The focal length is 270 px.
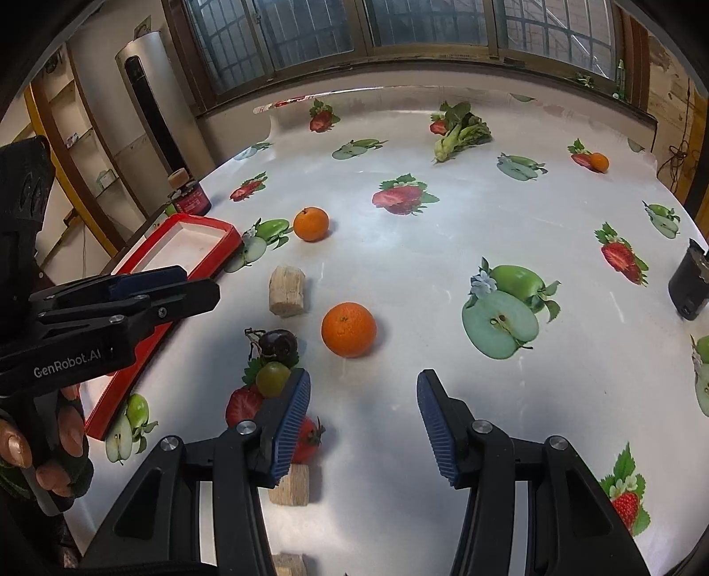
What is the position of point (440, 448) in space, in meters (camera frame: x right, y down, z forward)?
(0.026, 0.048, 0.079)

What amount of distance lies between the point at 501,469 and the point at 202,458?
0.280ft

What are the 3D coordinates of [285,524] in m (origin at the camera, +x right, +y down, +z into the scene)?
(-0.047, 0.136, 0.123)

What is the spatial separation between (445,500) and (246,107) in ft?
6.66

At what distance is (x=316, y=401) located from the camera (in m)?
0.17

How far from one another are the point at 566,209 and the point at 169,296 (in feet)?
1.24

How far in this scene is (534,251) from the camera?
21.2cm

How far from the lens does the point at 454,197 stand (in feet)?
0.91

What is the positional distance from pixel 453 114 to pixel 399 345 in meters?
0.44

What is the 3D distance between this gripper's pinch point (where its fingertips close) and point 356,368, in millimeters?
53

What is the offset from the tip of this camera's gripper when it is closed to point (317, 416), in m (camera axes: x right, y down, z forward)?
(-0.030, 0.036, 0.037)

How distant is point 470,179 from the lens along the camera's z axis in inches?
11.70

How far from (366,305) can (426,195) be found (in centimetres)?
16.2

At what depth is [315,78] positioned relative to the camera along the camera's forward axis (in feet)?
3.47

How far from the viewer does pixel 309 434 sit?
0.14 metres

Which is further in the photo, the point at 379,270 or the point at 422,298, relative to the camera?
the point at 379,270

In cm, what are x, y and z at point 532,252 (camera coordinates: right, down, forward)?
(15.7, -4.8, 21.2)

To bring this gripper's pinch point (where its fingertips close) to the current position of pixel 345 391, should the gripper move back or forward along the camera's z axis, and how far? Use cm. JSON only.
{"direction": "forward", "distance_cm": 4.4}

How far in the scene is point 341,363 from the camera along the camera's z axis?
0.19 m

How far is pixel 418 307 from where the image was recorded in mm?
201

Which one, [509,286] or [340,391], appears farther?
[509,286]

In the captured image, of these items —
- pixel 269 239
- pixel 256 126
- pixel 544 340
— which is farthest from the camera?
pixel 256 126

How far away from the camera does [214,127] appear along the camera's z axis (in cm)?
152.0

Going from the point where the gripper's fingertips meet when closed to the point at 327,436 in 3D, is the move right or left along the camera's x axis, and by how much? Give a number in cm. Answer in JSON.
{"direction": "left", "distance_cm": 2.3}

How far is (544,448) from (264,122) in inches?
76.52

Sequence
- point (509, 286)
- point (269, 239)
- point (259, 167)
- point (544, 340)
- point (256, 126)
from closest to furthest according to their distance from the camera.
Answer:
point (544, 340)
point (509, 286)
point (269, 239)
point (259, 167)
point (256, 126)

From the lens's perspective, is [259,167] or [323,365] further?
[259,167]
